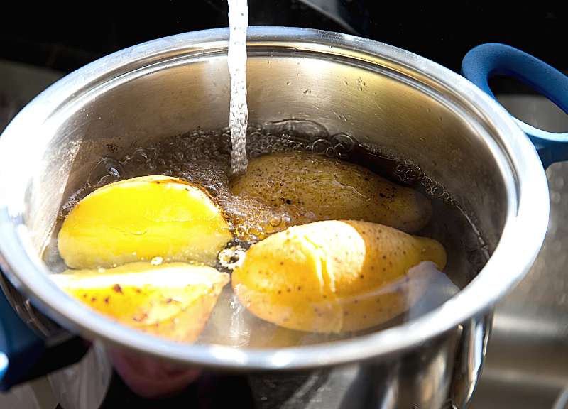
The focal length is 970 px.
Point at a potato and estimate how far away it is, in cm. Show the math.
Location: (332, 275)
Edge pixels: (234, 286), (445, 263)
Size in the image = sqrt((445 - 234)^2 + (286 - 263)^2) = 212 px
Physical size ≈ 9.0 cm
Distance = focal length * physical size / size in the image = 970 * 9.0 / 212 = 41.2 cm
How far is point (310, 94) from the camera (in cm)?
51.3
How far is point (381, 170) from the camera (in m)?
0.500
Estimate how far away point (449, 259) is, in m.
0.443
